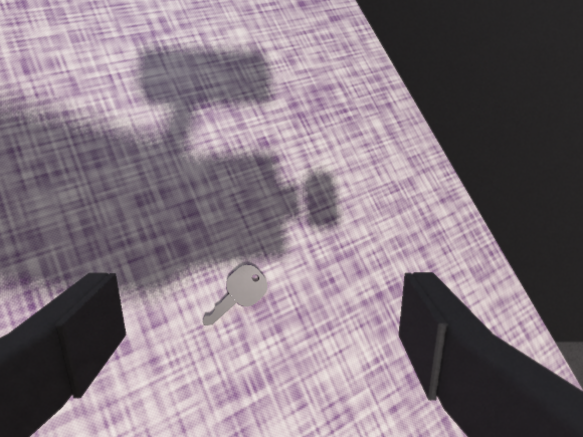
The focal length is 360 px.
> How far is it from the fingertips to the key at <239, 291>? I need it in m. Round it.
The key at <239, 291> is 0.08 metres away.
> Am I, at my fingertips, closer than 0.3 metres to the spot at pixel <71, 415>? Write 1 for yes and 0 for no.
1
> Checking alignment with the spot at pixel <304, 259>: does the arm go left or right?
I'm going with right.
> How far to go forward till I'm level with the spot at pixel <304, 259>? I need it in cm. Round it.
Around 9 centimetres to go.
